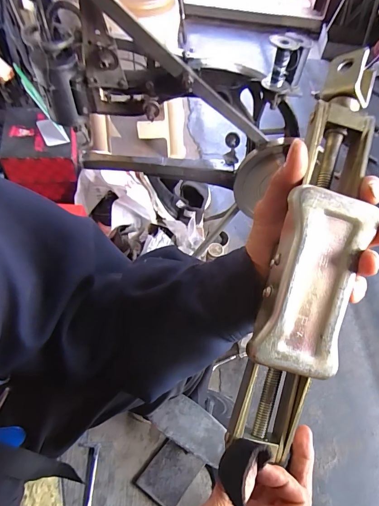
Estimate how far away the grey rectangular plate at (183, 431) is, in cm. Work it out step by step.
Opposite edges: (157, 408), (223, 453)
True size ≈ 10.9 cm
Size in pixels = sqrt((223 - 157)^2 + (453 - 408)^2) = 80 px
Focal length ≈ 330 px
Depth = focal length * true size / size in pixels = 330 * 10.9 / 80 = 45.0 cm
